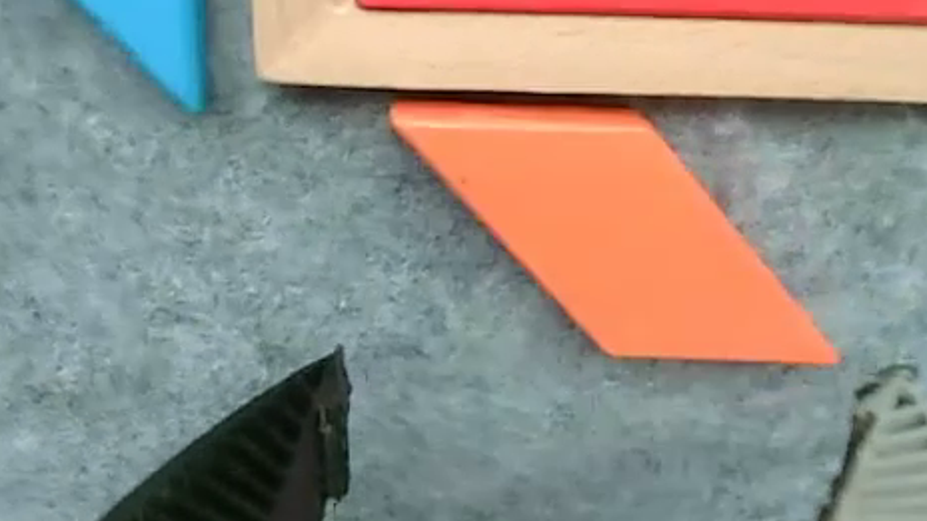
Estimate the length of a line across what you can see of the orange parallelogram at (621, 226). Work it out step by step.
Physical span ~ 2.5 cm
Edges: (548, 295), (685, 166)
Span in pixels = sqrt((685 - 548)**2 + (295 - 166)**2) = 188 px
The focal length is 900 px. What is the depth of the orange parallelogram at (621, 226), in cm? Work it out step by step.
Depth = focal length * physical span / span in pixels = 900 * 2.5 / 188 = 12.0 cm
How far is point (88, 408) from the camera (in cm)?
15.0
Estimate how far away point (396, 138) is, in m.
0.128
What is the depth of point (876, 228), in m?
0.131
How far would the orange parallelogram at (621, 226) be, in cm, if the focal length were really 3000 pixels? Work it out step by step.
Depth = focal length * physical span / span in pixels = 3000 * 2.5 / 188 = 39.9 cm
